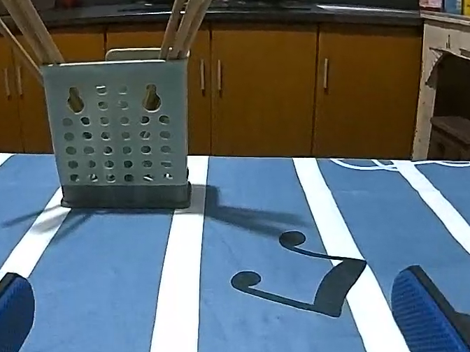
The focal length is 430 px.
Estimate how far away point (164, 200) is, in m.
0.41
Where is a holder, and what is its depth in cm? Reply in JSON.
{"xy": [115, 114], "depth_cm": 37.8}
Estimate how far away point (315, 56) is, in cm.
149.0
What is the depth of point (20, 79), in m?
1.53
